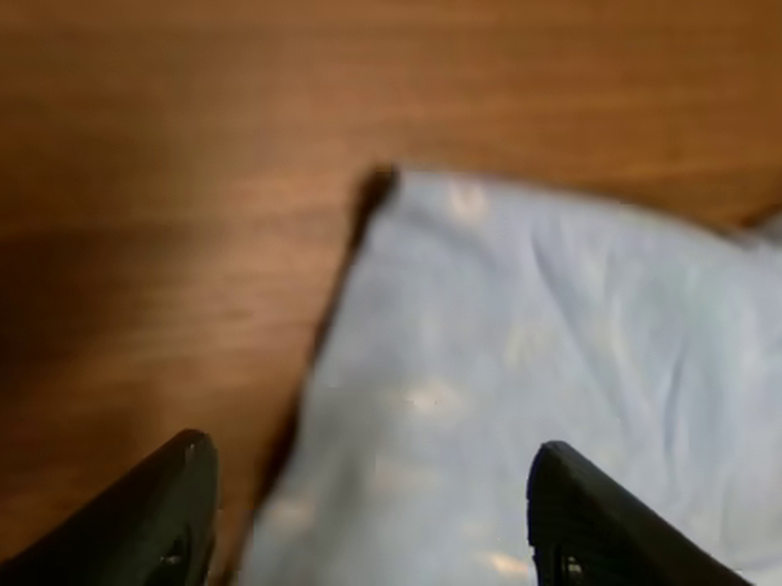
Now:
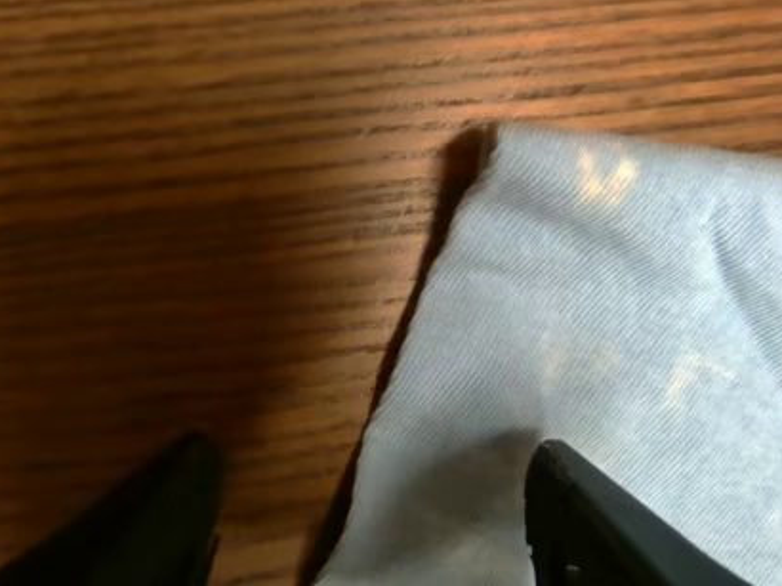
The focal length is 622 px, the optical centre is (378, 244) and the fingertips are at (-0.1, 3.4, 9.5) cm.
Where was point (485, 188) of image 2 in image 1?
[392, 209]
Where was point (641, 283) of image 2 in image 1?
[489, 274]
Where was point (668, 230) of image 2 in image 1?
[505, 239]
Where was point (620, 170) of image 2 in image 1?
[477, 200]
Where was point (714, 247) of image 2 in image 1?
[533, 250]
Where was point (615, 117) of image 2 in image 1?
[470, 159]
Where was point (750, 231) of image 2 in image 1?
[554, 240]
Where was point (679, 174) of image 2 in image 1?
[512, 202]
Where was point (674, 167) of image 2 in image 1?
[509, 197]
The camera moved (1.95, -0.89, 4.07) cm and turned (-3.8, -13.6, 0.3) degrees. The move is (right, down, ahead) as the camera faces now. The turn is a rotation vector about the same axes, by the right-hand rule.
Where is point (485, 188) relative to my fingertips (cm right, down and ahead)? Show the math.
Same point in image 1: (392, 209)
Lens distortion: small
With the camera's turn undone = (392, 209) rotated by (3.8, 13.6, -0.3) degrees = (544, 165)
Shift in x = 544 - 485 = 59 px
Pixels from centre = 544 - 378 = 166 px
Depth = (focal length * move right - pixels from centre * move ahead) / shift = (622 * 1.95 - 166 * 4.07) / 59 = (1212.9 - 675.62) / 59 = 537.28 / 59 = 9.1 cm
Right of the camera = (x - centre x) * depth / focal length = (485 - 378) * 9.1 / 622 = 1.6 cm
Down from the camera = (y - centre y) * depth / focal length = (188 - 244) * 9.1 / 622 = -0.8 cm
From the fingertips = (right, down, depth) - fingertips = (1.6, -0.8, 9.1) - (-0.1, 3.4, 9.5) = (1.7, -4.2, -0.4) cm
If I closed now, would that point be between the fingertips? no
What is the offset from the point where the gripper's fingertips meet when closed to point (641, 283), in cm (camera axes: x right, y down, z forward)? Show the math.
Same point in image 1: (489, 274)
Lens distortion: small
With the camera's turn undone = (489, 274) rotated by (3.8, 13.6, -0.3) degrees = (651, 232)
Shift in y = 232 - 283 = -51 px
Pixels from centre = 232 - 244 = -12 px
Depth = (focal length * move down - pixels from centre * move ahead) / shift = (622 * (-0.89) - (-12) * 4.07) / (-51) = (-553.58 - (-48.84)) / (-51) = -504.74 / (-51) = 9.9 cm
Right of the camera = (x - centre x) * depth / focal length = (641 - 378) * 9.9 / 622 = 4.2 cm
Down from the camera = (y - centre y) * depth / focal length = (283 - 244) * 9.9 / 622 = 0.6 cm
From the fingertips = (right, down, depth) - fingertips = (4.2, 0.6, 9.9) - (-0.1, 3.4, 9.5) = (4.3, -2.8, 0.4) cm
If I closed now, would that point be between the fingertips? no
